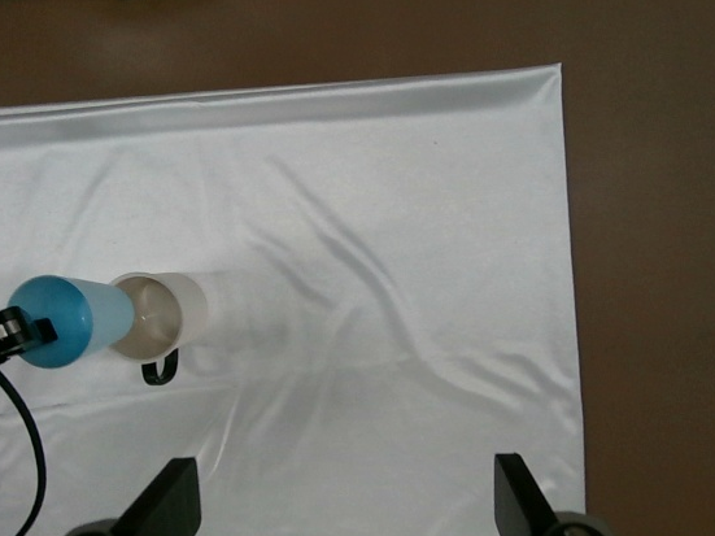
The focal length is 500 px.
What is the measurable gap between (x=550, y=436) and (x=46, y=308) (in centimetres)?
53.1

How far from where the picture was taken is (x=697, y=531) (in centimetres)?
57.5

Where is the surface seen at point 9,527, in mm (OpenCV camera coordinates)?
(-434, 325, 638)

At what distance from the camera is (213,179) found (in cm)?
60.2

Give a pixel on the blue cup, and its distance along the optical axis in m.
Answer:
(64,321), 0.376 m

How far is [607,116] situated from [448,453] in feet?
1.439

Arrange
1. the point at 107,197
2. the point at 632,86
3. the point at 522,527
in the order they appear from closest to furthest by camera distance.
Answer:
the point at 522,527 → the point at 632,86 → the point at 107,197

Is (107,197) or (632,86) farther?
(107,197)

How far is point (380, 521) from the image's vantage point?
60.3cm

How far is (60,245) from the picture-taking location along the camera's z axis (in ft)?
2.029

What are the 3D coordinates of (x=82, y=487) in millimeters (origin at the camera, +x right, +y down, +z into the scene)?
(-341, 273, 629)

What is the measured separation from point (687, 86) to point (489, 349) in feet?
1.245

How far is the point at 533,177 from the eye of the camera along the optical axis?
57.5 centimetres

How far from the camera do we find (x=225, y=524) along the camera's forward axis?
617mm

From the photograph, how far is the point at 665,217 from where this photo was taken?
1.858 ft

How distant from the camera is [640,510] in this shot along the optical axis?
57.9 centimetres

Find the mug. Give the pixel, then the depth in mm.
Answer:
[169,316], 522 mm

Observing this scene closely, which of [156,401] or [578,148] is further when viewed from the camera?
[156,401]

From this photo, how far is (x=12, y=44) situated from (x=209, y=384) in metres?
0.465
